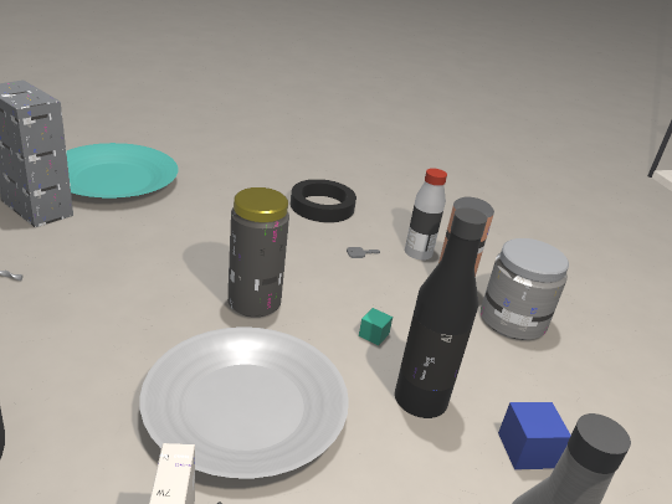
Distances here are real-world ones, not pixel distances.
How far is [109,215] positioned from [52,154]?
4.85 inches

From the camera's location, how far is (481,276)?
0.924 metres

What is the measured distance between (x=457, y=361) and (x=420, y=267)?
0.300 metres

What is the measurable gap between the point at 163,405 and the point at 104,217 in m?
0.408

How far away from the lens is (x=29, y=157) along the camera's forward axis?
83.3cm

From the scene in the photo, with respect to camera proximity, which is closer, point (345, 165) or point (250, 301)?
point (250, 301)

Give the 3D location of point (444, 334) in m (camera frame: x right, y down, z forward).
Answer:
(0.105, 0.080, 0.609)

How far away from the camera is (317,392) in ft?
2.188

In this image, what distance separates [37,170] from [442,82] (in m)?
1.201

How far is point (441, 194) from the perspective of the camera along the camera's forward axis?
89.3 centimetres

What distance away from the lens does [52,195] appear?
0.884m

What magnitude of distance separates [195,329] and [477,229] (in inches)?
14.26

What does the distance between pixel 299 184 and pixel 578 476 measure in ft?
2.481

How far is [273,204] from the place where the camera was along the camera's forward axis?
0.714m

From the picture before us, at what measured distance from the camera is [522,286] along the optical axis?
761 millimetres

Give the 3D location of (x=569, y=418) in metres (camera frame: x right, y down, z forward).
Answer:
(0.258, 0.185, 0.696)

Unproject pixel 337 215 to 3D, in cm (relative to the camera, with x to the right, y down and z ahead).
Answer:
(0.2, -5.8, 100.0)

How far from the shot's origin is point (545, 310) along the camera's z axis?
77.9 cm

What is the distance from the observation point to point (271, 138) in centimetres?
126.6
